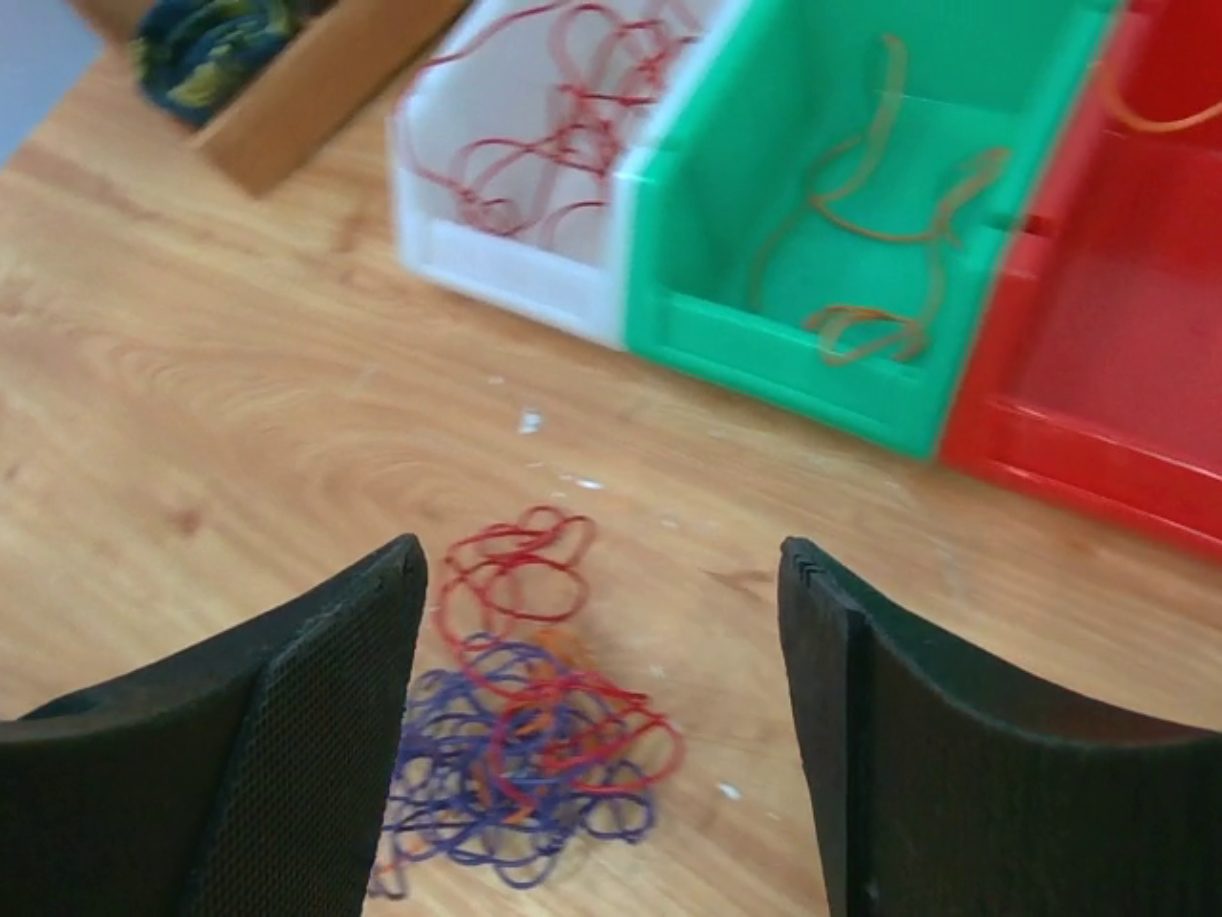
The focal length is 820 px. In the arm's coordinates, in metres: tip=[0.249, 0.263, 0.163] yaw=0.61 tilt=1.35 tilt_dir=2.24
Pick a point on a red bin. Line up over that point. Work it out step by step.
Red bin: at (1207, 386)
Going straight down, the gripper lands at: (740, 707)
Error right in the picture: about 0.166 m
Error up in the picture: about 0.096 m
Picture right, in the arm's axes = (cos(yaw), sin(yaw)) = (cos(0.61), sin(0.61)) = (0.820, 0.573)
Picture up, in the arm's axes = (-sin(yaw), cos(yaw)) = (-0.573, 0.820)
Move = error right * picture right + error up * picture up = 0.166 * (0.820, 0.573) + 0.096 * (-0.573, 0.820) = (0.081, 0.174) m
New position = tip + move = (0.249, 0.263) + (0.081, 0.174) = (0.330, 0.437) m
Length of the move = sqrt(0.081^2 + 0.174^2) = 0.192 m
Lined up to begin with (within 0.02 m)? 0.192 >= 0.02, so no
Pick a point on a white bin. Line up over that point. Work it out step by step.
White bin: at (545, 272)
Going straight down, the gripper lands at: (740, 707)
Error right in the picture: about -0.060 m
Error up in the picture: about 0.162 m
Picture right, in the arm's axes = (cos(yaw), sin(yaw)) = (cos(0.61), sin(0.61)) = (0.820, 0.573)
Picture up, in the arm's axes = (-sin(yaw), cos(yaw)) = (-0.573, 0.820)
Move = error right * picture right + error up * picture up = -0.060 * (0.820, 0.573) + 0.162 * (-0.573, 0.820) = (-0.142, 0.098) m
New position = tip + move = (0.249, 0.263) + (-0.142, 0.098) = (0.107, 0.361) m
Length of the move = sqrt((-0.142)^2 + 0.098^2) = 0.173 m
Lined up to begin with (within 0.02 m)? 0.173 >= 0.02, so no
